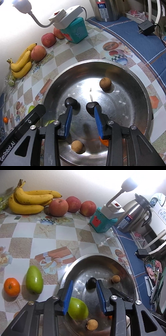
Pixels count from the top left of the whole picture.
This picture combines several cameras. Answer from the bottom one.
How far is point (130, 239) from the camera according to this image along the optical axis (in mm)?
482

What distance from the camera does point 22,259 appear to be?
0.15 metres

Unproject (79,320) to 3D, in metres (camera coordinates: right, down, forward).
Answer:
(-0.007, 0.123, 0.117)

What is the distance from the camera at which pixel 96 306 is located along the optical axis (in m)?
0.17

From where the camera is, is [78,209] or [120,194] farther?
[78,209]

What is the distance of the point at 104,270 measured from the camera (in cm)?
23.6

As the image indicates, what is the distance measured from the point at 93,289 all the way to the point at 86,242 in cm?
14.4

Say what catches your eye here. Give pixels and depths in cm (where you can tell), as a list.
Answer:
- green mango [34, 280]: 11.9 cm
- orange [11, 287]

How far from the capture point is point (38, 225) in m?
0.22

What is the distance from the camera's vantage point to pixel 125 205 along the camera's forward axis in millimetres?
396

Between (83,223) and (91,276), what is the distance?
0.21m

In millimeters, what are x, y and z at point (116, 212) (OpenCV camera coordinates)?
(116, -144, 246)

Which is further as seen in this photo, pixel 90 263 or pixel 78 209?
pixel 78 209

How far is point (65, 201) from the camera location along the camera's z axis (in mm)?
253

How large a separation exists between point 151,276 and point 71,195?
612mm

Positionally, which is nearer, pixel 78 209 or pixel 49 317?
pixel 49 317

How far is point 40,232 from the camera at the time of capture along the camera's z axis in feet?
0.69

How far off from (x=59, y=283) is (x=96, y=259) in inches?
4.51
